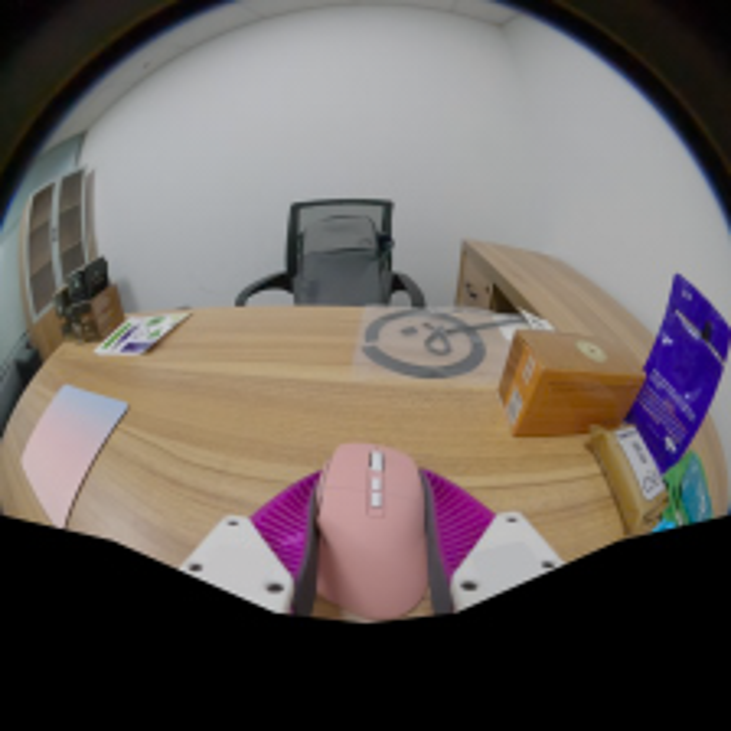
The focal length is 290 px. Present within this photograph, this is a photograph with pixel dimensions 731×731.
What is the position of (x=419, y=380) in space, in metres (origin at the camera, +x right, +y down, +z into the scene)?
(0.056, 0.016, 0.299)

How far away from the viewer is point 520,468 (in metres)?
0.20

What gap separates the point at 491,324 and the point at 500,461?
24.3 centimetres

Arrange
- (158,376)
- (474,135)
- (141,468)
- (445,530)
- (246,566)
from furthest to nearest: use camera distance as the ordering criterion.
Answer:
(474,135) > (158,376) > (141,468) > (445,530) > (246,566)

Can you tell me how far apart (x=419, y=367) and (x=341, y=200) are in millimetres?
981

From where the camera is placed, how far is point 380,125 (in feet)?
3.47

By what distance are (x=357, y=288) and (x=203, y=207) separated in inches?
49.57

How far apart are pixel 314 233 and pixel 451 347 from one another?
810 mm

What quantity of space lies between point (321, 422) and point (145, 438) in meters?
0.19

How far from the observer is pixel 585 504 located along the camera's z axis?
15.8 cm

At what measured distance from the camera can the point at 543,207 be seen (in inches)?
46.64

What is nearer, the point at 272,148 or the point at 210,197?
the point at 272,148

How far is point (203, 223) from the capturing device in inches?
54.82

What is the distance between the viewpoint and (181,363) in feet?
1.07

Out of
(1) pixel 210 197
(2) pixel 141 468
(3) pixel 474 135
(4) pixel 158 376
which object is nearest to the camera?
(2) pixel 141 468

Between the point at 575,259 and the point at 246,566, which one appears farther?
the point at 575,259

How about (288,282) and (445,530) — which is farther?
(288,282)

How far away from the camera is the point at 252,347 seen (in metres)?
0.35

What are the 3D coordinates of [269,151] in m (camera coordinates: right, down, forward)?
(-0.525, -1.157, 1.154)

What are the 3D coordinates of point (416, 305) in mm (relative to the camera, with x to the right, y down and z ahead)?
(153, -183, 852)

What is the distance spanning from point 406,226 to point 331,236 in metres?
0.61

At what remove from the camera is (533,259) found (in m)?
0.87

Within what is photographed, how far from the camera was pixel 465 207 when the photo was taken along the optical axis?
1.27 meters
